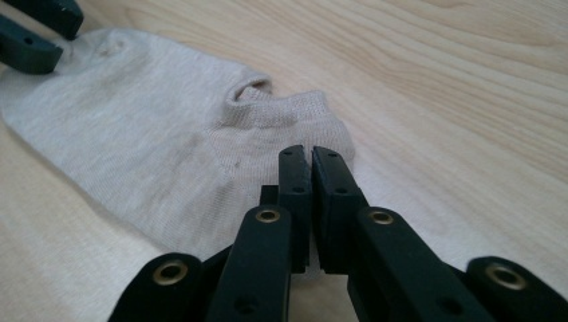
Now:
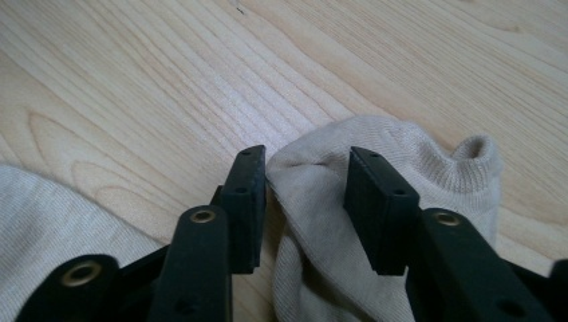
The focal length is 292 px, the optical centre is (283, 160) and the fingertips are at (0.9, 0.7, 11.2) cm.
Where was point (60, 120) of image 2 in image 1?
[147, 10]
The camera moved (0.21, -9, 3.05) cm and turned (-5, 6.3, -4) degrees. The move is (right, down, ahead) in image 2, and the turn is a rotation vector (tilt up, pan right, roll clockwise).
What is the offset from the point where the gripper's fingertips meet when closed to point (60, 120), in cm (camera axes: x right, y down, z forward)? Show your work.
Same point in image 1: (147, 10)
Lens distortion: small
With the camera's turn undone = (147, 10) rotated by (5, -6.3, 4) degrees = (110, -46)
Shift in y = -46 - 120 = -166 px
Pixels from centre = -46 - 160 = -206 px
Depth = (focal length · move down - pixels from centre · move ahead) / shift = (292 · (-9) - (-206) · 3.05) / (-166) = (-2628 - (-628.3)) / (-166) = -1999.7 / (-166) = 12.0 cm
Right of the camera = (x - centre x) · depth / focal length = (60 - 283) · 12.0 / 292 = -9.2 cm
Down from the camera = (y - centre y) · depth / focal length = (120 - 160) · 12.0 / 292 = -1.6 cm
From the fingertips = (right, down, depth) - fingertips = (-9.2, -1.6, 12.0) - (0.9, 0.7, 11.2) = (-10.1, -2.3, 0.8) cm
Between the fingers? no
